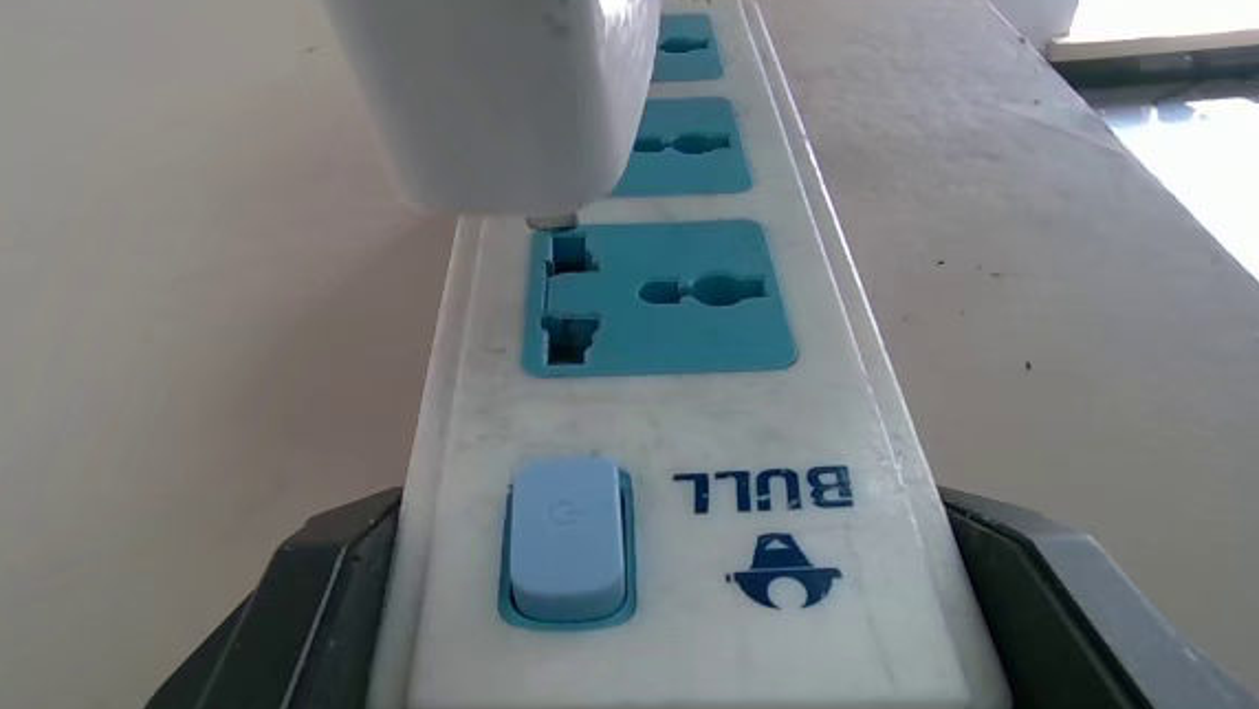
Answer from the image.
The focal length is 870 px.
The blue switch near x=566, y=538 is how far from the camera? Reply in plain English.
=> 3.3 inches.
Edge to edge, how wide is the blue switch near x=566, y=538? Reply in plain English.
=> Looks like 0.4 inches.
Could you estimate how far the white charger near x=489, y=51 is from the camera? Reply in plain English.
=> Close to 2.8 inches.
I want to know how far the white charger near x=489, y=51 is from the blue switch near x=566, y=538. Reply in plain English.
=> 1.7 inches or so.
